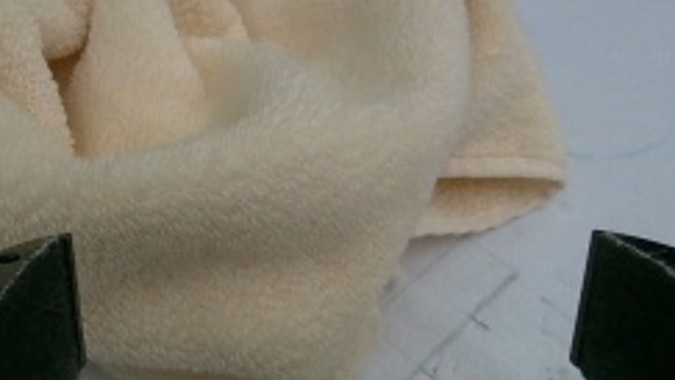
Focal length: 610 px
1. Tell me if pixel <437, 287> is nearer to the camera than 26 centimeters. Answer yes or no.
yes
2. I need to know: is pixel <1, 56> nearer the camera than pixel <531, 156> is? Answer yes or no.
yes
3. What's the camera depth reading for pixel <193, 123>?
16.2 centimeters
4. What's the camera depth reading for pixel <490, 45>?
19.5 centimeters
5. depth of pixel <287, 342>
13.0 centimeters
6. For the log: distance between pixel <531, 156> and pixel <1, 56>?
15.9 centimeters
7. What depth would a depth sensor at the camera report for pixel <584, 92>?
26.4 centimeters
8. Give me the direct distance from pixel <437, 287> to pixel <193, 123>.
8.6 centimeters
